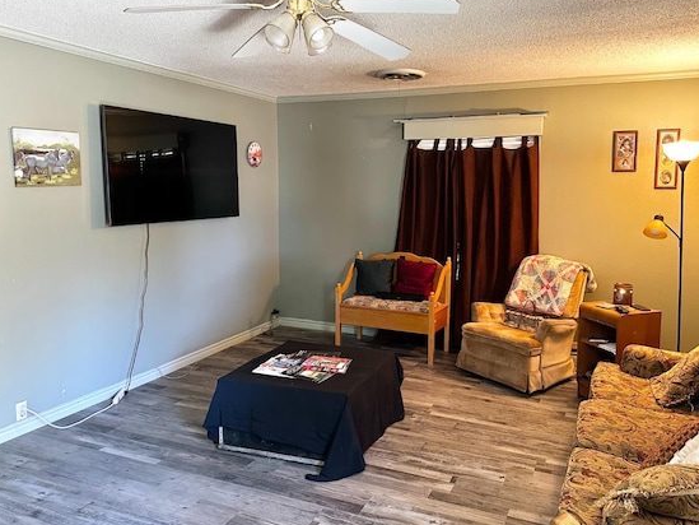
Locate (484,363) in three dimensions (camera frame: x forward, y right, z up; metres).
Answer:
(4.24, 1.06, -0.79)

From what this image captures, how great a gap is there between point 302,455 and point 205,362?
1.98m

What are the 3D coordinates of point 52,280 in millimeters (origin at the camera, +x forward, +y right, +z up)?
(3527, -1897, -116)

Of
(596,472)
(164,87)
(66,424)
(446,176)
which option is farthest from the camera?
(446,176)

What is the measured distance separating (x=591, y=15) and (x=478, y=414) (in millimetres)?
2522

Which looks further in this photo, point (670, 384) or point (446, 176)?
point (446, 176)

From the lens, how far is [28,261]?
3.38m

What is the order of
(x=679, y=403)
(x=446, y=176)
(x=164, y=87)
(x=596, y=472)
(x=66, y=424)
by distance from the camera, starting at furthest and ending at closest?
(x=446, y=176) → (x=164, y=87) → (x=66, y=424) → (x=679, y=403) → (x=596, y=472)

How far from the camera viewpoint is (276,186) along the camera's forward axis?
229 inches

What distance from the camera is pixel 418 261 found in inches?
201

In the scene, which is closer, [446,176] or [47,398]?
[47,398]

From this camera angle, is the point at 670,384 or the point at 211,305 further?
the point at 211,305

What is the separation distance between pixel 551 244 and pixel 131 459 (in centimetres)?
370

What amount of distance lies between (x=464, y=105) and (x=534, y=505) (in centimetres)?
351

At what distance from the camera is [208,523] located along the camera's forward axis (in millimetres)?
2507

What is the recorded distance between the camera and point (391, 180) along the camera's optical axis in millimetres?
5327

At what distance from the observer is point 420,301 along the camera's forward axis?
4.89m

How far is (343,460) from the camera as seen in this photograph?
2.87 metres

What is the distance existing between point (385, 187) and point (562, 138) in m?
1.69

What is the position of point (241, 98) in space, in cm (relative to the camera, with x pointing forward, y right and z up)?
(518, -103, 157)

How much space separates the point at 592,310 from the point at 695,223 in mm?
1333

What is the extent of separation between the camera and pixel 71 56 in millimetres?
3538

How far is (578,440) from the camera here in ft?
7.83
